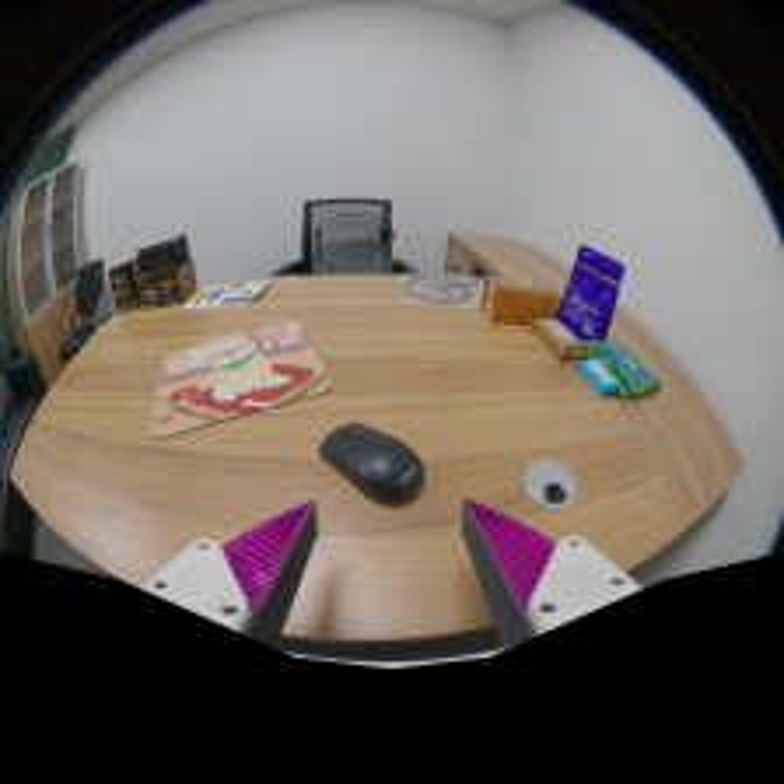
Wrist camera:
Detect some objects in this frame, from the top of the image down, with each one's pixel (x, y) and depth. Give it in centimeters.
black office chair: [337, 236]; 120.4 cm
purple snack bag: [593, 288]; 49.7 cm
brown cardboard box: [162, 288]; 56.4 cm
brown cardboard box: [509, 302]; 54.8 cm
cartoon mouse pad: [257, 369]; 41.2 cm
blue small packet: [596, 372]; 43.3 cm
green tissue pack: [635, 379]; 41.7 cm
black computer mouse: [372, 460]; 27.4 cm

